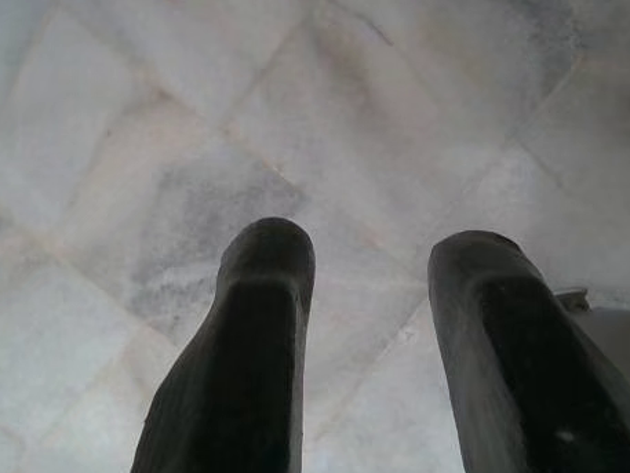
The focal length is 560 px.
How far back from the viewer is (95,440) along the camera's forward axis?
0.695 m

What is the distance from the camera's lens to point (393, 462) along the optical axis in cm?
64.0

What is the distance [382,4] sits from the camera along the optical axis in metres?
0.615

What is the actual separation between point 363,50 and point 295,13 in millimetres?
89

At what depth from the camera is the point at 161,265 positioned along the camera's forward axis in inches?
26.37

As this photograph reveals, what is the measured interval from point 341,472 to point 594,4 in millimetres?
588

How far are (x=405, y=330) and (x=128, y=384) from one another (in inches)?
13.28

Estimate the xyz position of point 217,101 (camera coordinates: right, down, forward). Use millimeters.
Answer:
(-113, -156, 648)

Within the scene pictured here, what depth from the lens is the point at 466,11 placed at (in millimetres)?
603

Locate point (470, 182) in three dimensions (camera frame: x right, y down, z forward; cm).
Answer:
(17.1, -5.9, 61.0)

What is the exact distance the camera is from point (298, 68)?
2.073 ft

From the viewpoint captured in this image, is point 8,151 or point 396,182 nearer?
point 396,182

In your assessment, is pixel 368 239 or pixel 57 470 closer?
pixel 368 239

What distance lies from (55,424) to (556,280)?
0.617 meters

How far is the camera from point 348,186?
0.631 metres

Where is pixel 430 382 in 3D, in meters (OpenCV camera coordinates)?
(0.130, 0.163, 0.629)

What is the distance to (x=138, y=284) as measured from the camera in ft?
2.218

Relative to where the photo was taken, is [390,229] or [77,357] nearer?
[390,229]

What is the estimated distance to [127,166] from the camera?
67.0 cm

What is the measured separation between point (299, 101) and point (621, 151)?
35.3 cm

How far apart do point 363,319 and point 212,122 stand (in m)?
0.284
